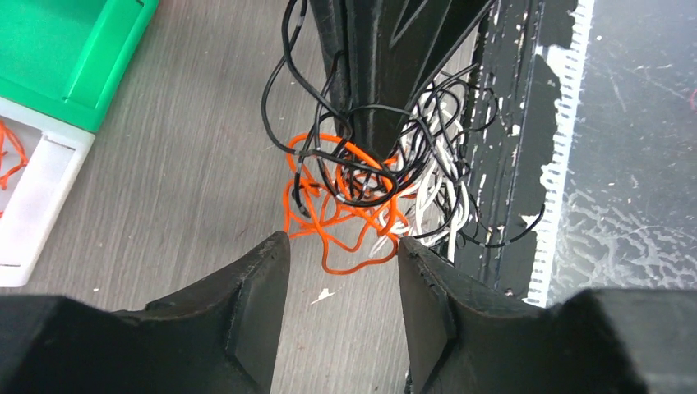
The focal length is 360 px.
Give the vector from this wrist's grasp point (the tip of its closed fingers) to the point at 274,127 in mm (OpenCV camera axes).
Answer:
(-64, -83, 174)

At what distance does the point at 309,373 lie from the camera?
1.072 feet

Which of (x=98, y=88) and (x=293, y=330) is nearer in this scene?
(x=98, y=88)

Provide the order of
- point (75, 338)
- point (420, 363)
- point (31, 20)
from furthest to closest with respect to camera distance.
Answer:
point (31, 20)
point (420, 363)
point (75, 338)

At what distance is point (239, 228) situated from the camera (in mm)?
314

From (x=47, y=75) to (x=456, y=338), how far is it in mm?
357

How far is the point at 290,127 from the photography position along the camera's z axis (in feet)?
1.072

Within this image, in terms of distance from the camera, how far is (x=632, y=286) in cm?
41.1

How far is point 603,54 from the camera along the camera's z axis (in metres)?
0.409

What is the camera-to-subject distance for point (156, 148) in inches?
11.79

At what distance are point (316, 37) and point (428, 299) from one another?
0.308 metres

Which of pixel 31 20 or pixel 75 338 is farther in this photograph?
pixel 31 20

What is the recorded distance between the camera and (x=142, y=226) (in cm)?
29.6

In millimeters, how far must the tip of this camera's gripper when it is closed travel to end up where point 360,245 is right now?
192

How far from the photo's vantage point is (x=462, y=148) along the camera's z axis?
0.368 meters

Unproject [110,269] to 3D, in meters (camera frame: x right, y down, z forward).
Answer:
(-0.196, 0.058, 0.290)

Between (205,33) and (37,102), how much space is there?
13.9 cm

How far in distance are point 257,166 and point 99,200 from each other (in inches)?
5.11

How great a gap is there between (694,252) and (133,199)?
0.624m

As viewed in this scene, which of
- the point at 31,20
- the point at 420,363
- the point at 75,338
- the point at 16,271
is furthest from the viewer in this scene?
the point at 31,20

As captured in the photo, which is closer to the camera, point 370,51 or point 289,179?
point 370,51

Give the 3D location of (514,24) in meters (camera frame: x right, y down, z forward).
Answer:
(0.182, -0.191, 0.385)

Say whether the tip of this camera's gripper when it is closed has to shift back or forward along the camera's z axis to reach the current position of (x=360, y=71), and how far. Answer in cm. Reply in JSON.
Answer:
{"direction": "back", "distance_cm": 4.2}

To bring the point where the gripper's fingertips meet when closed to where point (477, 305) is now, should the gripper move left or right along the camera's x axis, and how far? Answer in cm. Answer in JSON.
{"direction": "right", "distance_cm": 2.9}

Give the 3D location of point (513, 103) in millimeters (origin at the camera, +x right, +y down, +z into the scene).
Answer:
(178, -103, 382)

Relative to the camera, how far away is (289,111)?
327 millimetres

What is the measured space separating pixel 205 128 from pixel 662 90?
525mm
